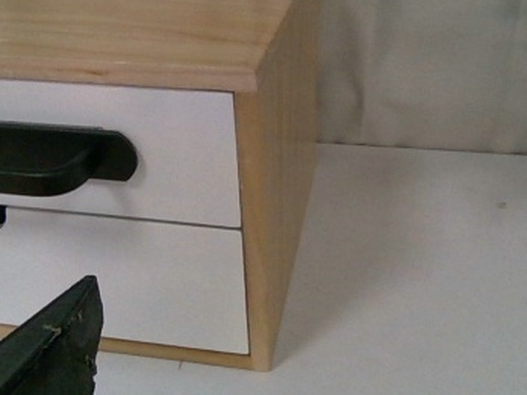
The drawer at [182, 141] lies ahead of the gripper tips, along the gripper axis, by 19 cm.
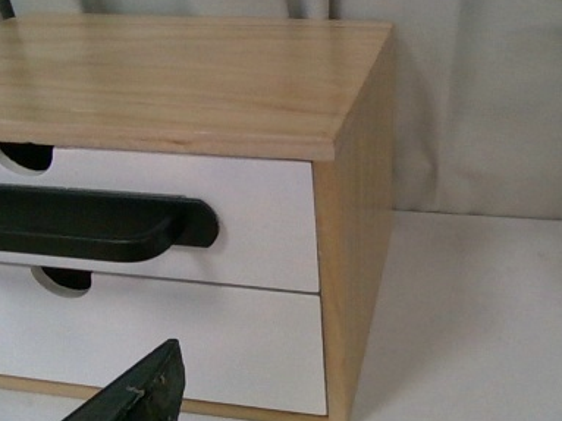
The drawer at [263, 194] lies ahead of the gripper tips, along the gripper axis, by 19 cm.
